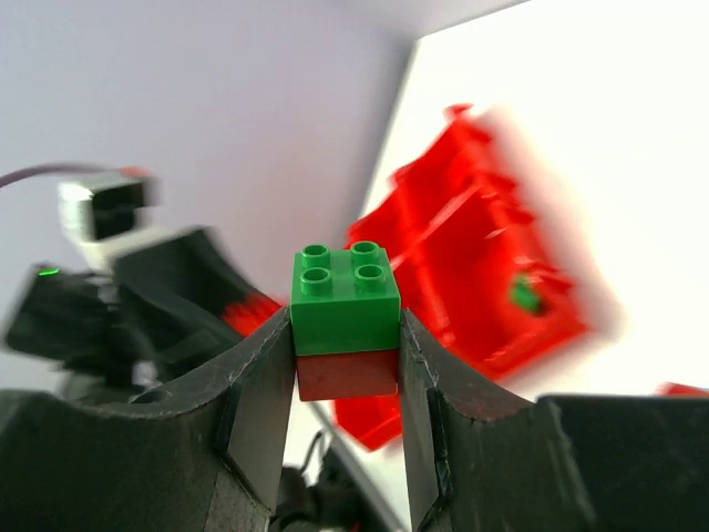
gripper aperture needed for the green brick at pixel (346, 299)?
[A] 3.2 cm
[B] 5.9 cm
=> [A]
What depth does the camera see the green brick at pixel (346, 299) at?
[A] 25.6 cm
[B] 12.6 cm
[C] 52.1 cm
=> [B]
